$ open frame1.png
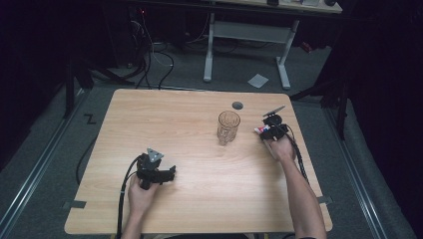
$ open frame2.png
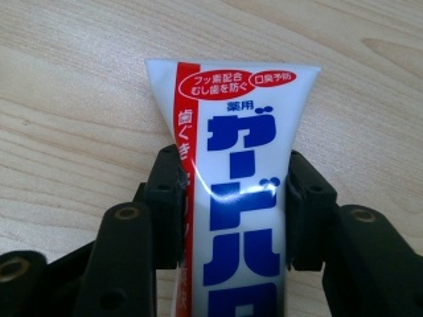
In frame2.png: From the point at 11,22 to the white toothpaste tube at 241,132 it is 11 centimeters.
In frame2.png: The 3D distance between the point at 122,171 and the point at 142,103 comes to 3 centimeters.
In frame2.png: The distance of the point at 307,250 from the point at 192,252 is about 3 centimeters.
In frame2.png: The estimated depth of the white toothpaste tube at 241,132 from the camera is 8 centimeters.
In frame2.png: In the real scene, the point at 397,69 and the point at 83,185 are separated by 14 centimeters, point to point.
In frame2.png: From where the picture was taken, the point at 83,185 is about 11 centimeters away.
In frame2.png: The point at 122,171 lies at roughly 11 centimeters from the camera.
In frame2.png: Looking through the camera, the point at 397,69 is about 13 centimeters away.
